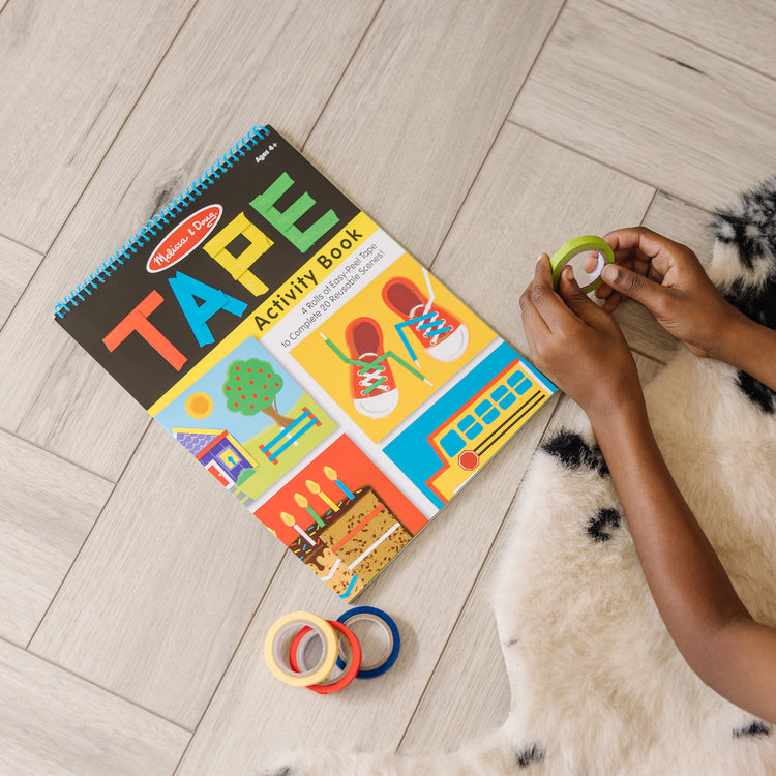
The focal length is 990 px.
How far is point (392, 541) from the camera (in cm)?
88.7
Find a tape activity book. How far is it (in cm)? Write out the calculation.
Location: (303, 359)
Endpoints: (146, 227), (456, 487)
Size in pixels = √((456 - 146)² + (487 - 227)²) = 405 px
True size ≈ 37.0 cm
Depth = focal length · true size / size in pixels = 990 · 37.0 / 405 = 90.4 cm
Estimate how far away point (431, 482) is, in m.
0.892
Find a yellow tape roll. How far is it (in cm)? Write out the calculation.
Location: (281, 660)
Endpoints: (272, 623), (328, 675)
Size in pixels = √((328 - 272)² + (675 - 623)²) = 76 px
True size ≈ 6.5 cm
Depth = focal length · true size / size in pixels = 990 · 6.5 / 76 = 84.7 cm
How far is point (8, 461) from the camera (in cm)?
90.8
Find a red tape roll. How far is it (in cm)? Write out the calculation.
Location: (348, 665)
Endpoints: (291, 645), (359, 668)
Size in pixels = √((359 - 291)² + (668 - 645)²) = 72 px
True size ≈ 6.3 cm
Depth = focal length · true size / size in pixels = 990 · 6.3 / 72 = 86.6 cm
